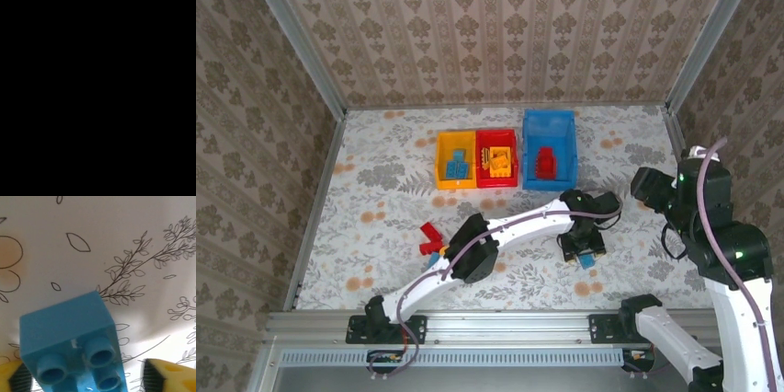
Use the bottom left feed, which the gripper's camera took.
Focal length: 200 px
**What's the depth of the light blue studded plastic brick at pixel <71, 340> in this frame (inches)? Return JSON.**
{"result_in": 2.5}

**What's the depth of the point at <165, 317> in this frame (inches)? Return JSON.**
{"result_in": 4.0}

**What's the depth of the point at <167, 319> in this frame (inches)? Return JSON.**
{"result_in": 4.0}

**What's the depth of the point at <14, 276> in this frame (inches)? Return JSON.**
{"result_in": 2.6}

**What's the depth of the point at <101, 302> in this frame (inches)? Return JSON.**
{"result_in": 2.9}

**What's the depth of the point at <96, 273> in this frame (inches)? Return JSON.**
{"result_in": 3.0}

